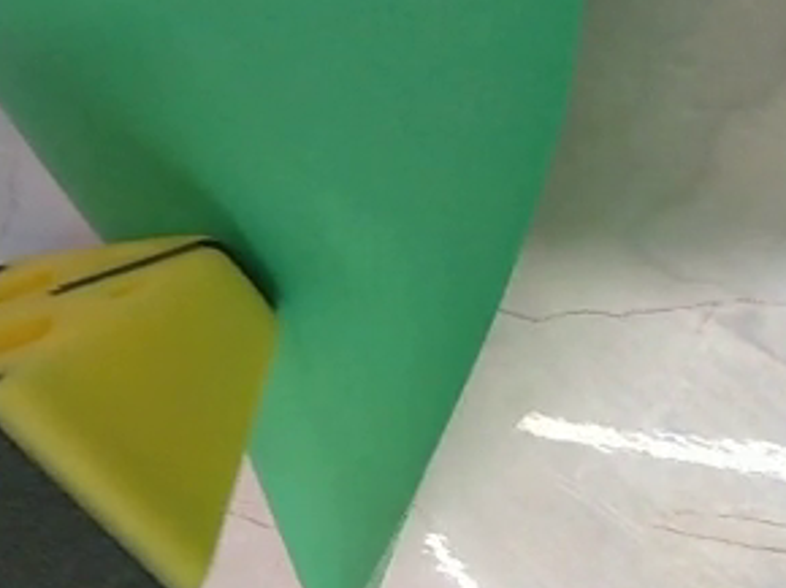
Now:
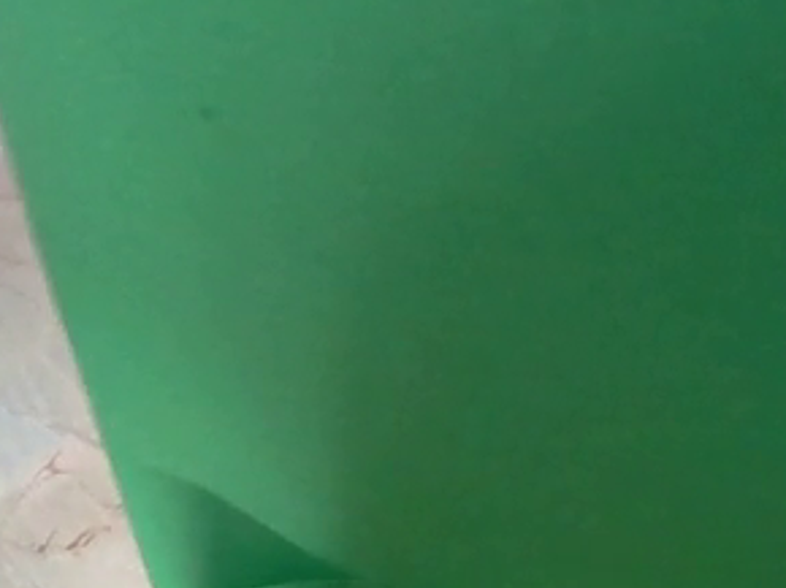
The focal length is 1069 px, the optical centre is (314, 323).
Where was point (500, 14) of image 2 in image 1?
out of view
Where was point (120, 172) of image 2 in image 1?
out of view
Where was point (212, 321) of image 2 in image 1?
out of view
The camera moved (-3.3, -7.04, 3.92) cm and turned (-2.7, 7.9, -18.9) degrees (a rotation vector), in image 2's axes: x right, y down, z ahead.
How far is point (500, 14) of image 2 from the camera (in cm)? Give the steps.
Match in image 1: out of view, so can't triangulate
Estimated depth ≈ 5.3 cm
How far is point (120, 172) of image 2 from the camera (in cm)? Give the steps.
Match in image 1: out of view, so can't triangulate
Estimated depth ≈ 8.1 cm
